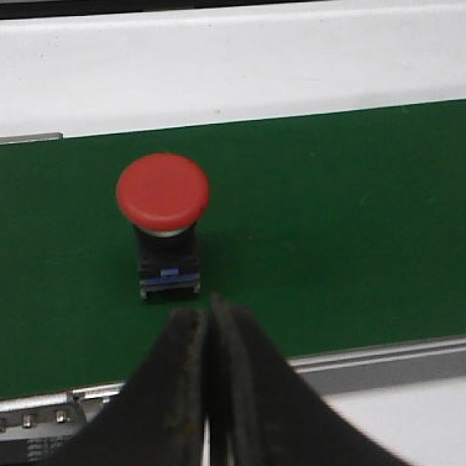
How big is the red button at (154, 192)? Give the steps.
True size ≈ 3.8 cm
Endpoints: (116, 192), (208, 192)
Apparent size = 208 - 116 = 92 px
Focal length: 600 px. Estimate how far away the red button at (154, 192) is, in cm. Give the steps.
Depth = focal length × true size / apparent size = 600 × 3.8 / 92 = 24.8 cm
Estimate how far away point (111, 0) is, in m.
0.515
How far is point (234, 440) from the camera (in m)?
0.086
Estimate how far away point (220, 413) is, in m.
0.099
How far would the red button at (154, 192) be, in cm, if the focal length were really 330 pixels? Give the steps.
Depth = focal length × true size / apparent size = 330 × 3.8 / 92 = 13.6 cm
